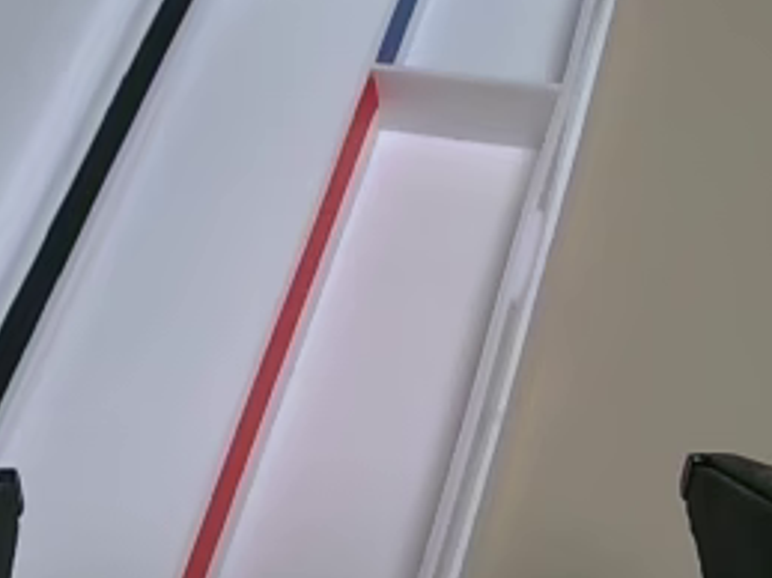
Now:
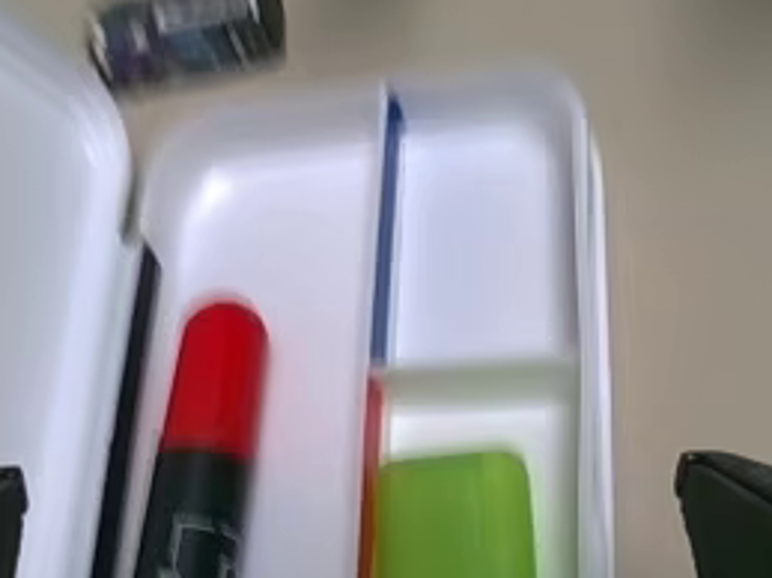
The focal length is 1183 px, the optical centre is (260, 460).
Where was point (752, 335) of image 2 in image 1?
[716, 124]
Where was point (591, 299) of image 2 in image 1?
[584, 61]
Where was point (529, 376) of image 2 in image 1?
[511, 103]
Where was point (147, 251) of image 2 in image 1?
out of view
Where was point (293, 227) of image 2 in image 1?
out of view
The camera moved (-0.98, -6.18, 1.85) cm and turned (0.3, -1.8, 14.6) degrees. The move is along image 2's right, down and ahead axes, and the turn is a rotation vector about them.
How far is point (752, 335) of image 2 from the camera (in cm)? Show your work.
Match in image 1: (716, 124)
Lens distortion: small
Without the rotation = (716, 124) rotated by (-0.3, 1.8, -14.6) degrees = (658, 17)
Shift in y = 17 - 335 = -318 px
Pixels from centre = 17 - 460 = -443 px
Depth = (focal length * move down - pixels from centre * move ahead) / shift = (1183 * (-6.18) - (-443) * 1.85) / (-318) = (-7310.94 - (-819.55)) / (-318) = -6491.39 / (-318) = 20.4 cm
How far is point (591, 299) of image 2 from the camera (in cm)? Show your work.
Match in image 1: (584, 61)
Lens distortion: small
Without the rotation = (584, 61) rotated by (-0.3, 1.8, -14.6) degrees = (512, -9)
Shift in y = -9 - 299 = -308 px
Pixels from centre = -9 - 460 = -469 px
Depth = (focal length * move down - pixels from centre * move ahead) / shift = (1183 * (-6.18) - (-469) * 1.85) / (-308) = (-7310.94 - (-867.65)) / (-308) = -6443.29 / (-308) = 20.9 cm
